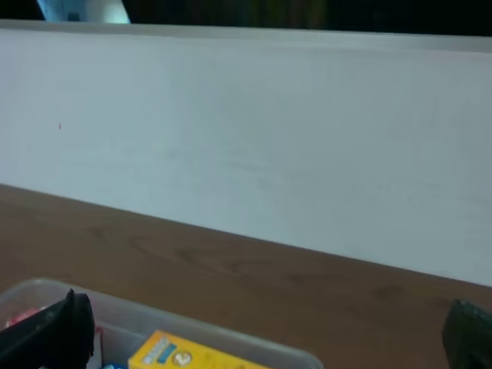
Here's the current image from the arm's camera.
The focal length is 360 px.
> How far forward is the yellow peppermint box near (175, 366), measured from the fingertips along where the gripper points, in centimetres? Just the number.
13.3
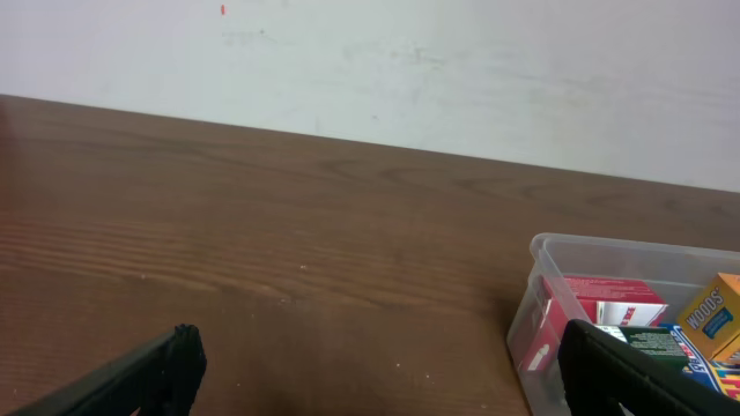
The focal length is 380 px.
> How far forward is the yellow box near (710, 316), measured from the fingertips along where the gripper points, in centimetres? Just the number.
14.9
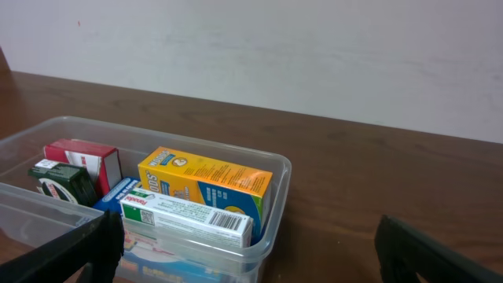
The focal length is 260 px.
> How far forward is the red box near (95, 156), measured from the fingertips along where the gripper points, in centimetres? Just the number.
18.4
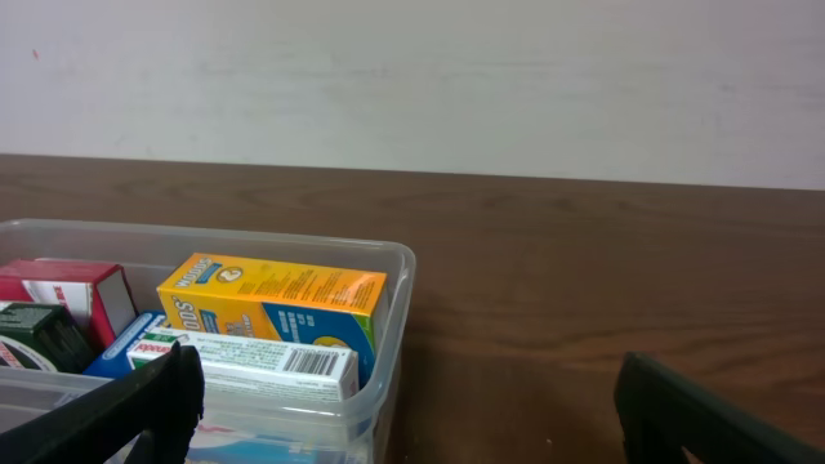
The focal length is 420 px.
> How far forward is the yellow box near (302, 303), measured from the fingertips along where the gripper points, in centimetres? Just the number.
12.7
